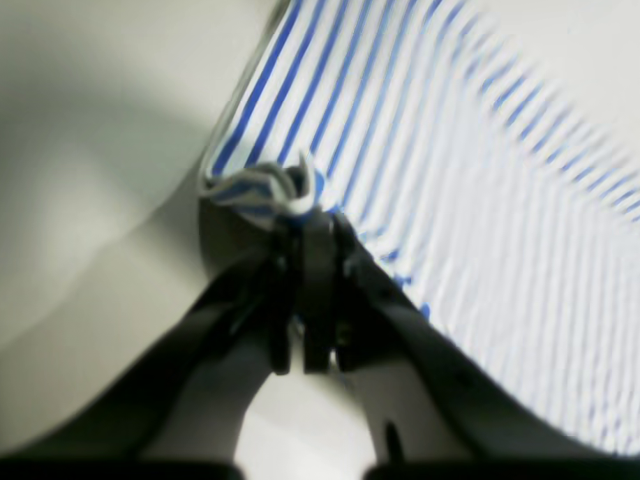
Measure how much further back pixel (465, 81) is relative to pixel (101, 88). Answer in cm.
Approximately 12.5 cm.
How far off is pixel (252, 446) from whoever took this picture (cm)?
Looks like 20.4 cm.
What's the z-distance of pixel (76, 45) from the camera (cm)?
Estimated at 20.6 cm.
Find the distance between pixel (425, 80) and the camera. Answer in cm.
The camera is 31.3 cm from pixel (425, 80).
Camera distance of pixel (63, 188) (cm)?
19.0 cm or so.
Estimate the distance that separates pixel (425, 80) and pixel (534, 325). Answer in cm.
Just about 21.7 cm.
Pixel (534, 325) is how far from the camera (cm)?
Pixel (534, 325) sits about 31.1 cm away.
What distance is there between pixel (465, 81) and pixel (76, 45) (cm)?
About 29.1 cm, straight-line.
